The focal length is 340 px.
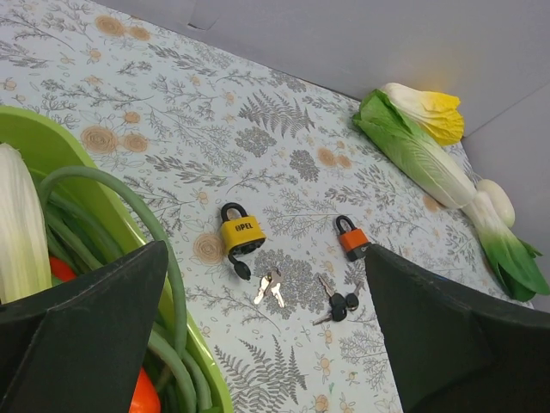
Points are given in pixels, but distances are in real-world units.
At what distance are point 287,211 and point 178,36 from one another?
33.5 centimetres

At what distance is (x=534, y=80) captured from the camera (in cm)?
76.4

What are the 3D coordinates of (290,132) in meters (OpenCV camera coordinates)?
(0.038, -0.130, 0.572)

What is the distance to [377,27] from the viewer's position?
0.600 meters

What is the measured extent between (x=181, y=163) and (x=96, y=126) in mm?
107

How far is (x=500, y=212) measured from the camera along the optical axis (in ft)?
2.434

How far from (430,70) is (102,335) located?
79.1 cm

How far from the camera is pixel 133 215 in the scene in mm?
374

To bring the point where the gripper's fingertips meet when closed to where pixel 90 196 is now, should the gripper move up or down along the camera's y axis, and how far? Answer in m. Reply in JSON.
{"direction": "up", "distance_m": 0.030}

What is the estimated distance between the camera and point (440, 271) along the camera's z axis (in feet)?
1.990

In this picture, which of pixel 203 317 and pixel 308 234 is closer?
pixel 203 317

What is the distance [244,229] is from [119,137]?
7.46 inches

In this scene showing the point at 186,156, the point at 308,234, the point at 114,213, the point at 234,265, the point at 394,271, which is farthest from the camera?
the point at 308,234

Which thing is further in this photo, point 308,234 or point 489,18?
point 489,18

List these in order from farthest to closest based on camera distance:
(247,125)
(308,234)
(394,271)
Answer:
(247,125) > (308,234) > (394,271)

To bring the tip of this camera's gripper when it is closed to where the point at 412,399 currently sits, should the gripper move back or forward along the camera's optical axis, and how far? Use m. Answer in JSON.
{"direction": "back", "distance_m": 0.049}

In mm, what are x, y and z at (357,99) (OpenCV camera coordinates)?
(199, -247, 755)

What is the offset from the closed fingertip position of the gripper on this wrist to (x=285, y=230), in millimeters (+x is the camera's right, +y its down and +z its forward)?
(26, 11, 323)

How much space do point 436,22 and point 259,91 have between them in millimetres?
349

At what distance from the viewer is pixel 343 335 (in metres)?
0.442

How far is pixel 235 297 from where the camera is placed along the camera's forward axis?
0.392 meters

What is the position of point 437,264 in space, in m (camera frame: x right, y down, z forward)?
(0.311, 0.100, 0.613)

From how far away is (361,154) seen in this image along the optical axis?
2.121ft

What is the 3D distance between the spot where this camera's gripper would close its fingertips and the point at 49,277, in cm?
19.1

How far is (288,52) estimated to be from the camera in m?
0.624

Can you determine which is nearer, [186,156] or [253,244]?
[253,244]

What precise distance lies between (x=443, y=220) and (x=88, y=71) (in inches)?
26.65
